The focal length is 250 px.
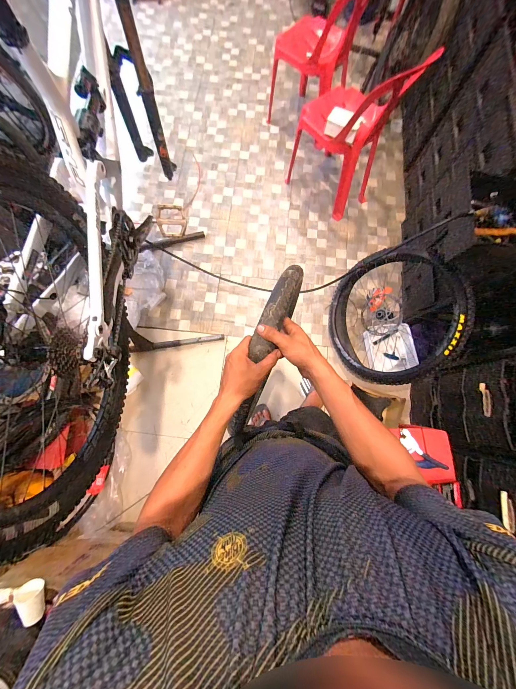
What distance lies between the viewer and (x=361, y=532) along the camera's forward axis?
21.6cm

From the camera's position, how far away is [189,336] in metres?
1.500

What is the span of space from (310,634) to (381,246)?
6.059ft

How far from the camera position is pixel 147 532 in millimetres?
321

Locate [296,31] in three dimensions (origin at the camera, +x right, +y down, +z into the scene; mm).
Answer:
(221, -1810, 1472)

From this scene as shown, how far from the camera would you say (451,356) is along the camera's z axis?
1062 millimetres

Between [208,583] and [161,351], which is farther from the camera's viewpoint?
[161,351]

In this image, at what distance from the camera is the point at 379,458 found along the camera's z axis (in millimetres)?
407

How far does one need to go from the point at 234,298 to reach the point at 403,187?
1.396 metres

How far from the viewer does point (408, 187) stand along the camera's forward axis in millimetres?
1713

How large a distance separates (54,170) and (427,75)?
2217 mm

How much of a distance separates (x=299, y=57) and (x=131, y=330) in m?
1.907

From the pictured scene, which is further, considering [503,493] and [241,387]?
[503,493]

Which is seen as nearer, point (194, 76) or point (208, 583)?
point (208, 583)

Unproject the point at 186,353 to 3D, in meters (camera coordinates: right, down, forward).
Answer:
(-0.417, 0.051, 1.479)

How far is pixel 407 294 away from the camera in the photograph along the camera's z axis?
1.458m

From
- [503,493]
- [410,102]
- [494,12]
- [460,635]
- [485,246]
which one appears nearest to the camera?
[460,635]

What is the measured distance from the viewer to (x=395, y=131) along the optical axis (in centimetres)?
185.0

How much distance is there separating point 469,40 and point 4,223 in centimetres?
218.7

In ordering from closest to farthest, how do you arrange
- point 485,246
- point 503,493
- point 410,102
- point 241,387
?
point 241,387 < point 503,493 < point 485,246 < point 410,102

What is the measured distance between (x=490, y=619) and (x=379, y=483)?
0.836 feet

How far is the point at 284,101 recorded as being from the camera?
77.97 inches

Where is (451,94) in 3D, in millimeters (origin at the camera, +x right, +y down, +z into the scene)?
(1041, -1346, 1371)
